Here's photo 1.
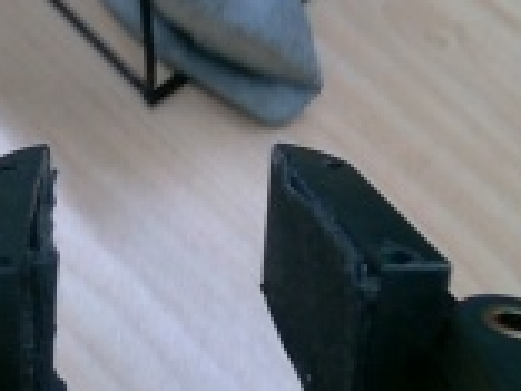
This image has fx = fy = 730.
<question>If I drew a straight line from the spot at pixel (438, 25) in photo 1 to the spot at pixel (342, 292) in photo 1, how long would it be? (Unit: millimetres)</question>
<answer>241</answer>
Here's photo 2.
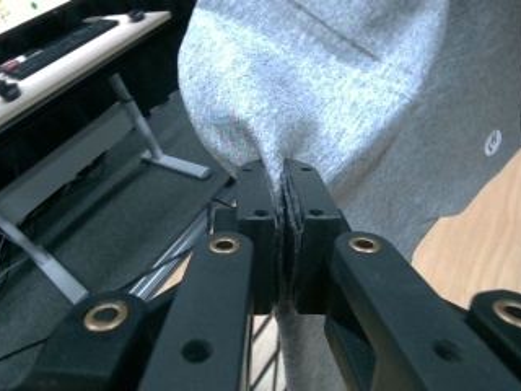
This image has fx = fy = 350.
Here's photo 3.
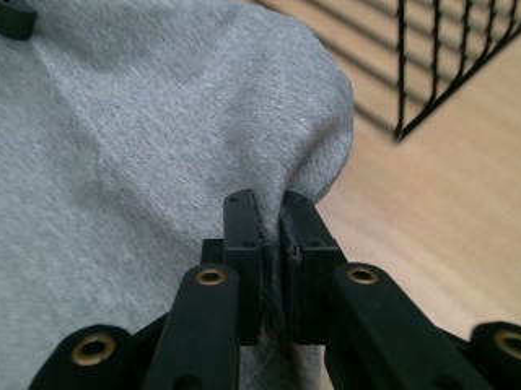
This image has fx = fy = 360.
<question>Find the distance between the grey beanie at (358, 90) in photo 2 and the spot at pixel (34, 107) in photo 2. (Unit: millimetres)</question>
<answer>983</answer>
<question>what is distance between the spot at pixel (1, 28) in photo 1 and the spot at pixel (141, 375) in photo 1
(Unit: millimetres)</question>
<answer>121</answer>
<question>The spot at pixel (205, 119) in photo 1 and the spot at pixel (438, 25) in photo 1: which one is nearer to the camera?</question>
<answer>spot at pixel (205, 119) in photo 1</answer>
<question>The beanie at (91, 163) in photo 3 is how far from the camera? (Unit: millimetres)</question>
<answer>158</answer>
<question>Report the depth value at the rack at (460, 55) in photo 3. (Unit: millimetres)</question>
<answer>247</answer>
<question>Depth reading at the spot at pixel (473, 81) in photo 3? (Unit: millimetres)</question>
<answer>234</answer>
